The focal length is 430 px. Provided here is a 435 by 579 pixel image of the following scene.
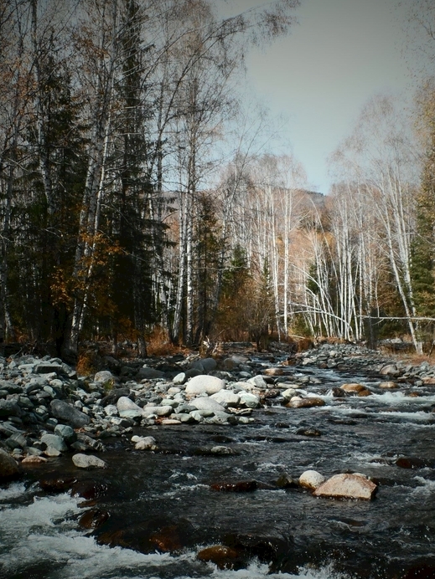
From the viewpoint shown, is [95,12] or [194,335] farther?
[194,335]

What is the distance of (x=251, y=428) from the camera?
7.13 m

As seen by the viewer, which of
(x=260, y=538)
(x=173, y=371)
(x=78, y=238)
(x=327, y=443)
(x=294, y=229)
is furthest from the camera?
(x=294, y=229)

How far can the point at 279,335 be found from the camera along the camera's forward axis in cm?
2534

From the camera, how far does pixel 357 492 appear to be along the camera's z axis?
4.11 m

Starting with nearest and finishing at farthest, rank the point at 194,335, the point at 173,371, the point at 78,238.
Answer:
the point at 78,238 < the point at 173,371 < the point at 194,335

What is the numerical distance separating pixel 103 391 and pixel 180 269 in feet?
24.2

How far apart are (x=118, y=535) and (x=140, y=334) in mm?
10717

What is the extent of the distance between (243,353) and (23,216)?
1029cm

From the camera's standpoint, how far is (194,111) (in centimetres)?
1090

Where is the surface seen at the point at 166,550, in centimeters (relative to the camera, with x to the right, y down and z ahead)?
(-39, 200, 318)

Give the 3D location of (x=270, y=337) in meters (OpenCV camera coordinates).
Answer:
(3.07, 2.81, 24.52)

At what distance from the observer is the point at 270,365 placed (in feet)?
51.5

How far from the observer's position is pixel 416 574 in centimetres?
272

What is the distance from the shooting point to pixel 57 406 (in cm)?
659

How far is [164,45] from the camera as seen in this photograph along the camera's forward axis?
461 inches

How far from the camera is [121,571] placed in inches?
114

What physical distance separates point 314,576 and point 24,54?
11.4 m

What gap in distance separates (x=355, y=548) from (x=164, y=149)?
1410 cm

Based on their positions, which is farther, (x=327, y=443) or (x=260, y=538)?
(x=327, y=443)

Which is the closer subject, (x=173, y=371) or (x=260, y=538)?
(x=260, y=538)

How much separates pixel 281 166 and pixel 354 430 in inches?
785

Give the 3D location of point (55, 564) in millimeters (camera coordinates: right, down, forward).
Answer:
(-1144, 1955, 2984)
